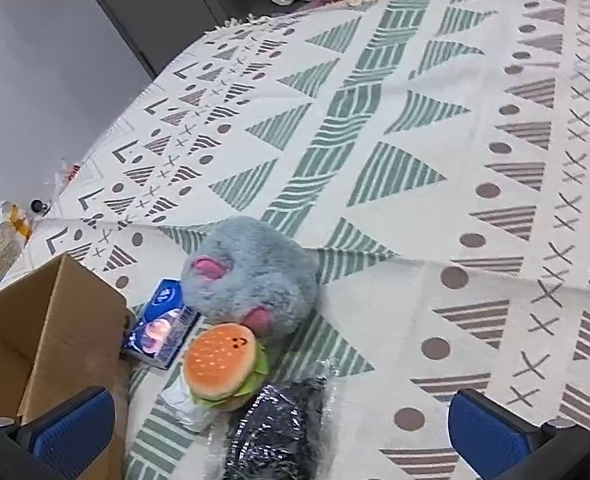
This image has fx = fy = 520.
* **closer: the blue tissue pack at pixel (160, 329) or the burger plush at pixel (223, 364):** the burger plush
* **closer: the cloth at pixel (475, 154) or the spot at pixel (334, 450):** the spot at pixel (334, 450)
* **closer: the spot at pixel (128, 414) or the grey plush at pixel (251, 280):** the grey plush at pixel (251, 280)
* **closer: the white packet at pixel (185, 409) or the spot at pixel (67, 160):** the white packet at pixel (185, 409)
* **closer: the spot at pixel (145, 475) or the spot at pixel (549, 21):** the spot at pixel (145, 475)
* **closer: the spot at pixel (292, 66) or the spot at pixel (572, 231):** the spot at pixel (572, 231)
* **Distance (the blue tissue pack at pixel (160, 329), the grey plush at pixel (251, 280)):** 0.114 metres
